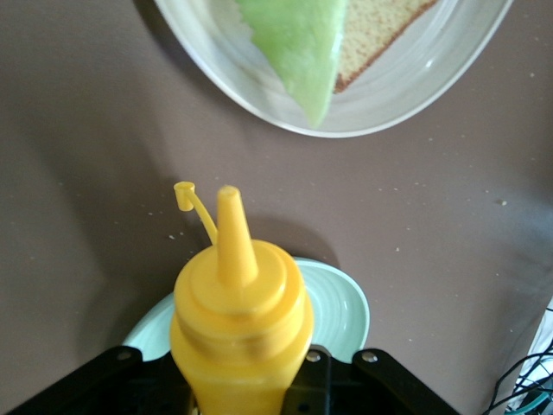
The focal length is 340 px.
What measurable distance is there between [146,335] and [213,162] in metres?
0.11

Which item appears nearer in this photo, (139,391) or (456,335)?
(139,391)

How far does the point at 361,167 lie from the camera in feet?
0.76

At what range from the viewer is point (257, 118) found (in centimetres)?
18.7

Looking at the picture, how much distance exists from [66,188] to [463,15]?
234 mm

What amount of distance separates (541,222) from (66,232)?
1.480ft

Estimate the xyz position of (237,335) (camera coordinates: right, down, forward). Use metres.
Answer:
(-0.011, 0.033, 0.087)

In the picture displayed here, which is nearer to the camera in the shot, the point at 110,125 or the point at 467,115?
the point at 110,125

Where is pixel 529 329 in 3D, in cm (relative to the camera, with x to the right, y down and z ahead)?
(38.9, 18.7, 51.4)

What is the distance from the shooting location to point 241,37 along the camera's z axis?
0.503 ft

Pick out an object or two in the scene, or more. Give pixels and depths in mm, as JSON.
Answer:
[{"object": "bread slice", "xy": [380, 27], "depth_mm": 166}, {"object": "bottle", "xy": [238, 303], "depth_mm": 90}, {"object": "lettuce leaf", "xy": [298, 43], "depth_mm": 117}, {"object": "beige plate", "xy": [415, 86], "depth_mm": 194}]

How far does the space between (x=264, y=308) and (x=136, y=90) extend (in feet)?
0.41

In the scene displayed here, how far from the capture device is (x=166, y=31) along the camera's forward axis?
0.15m

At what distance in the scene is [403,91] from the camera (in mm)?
194

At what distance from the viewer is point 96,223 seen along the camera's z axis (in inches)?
7.01

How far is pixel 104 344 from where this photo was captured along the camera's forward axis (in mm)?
213

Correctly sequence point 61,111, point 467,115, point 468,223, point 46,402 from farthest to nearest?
point 468,223 > point 467,115 > point 61,111 > point 46,402

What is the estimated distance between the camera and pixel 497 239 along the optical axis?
349 mm
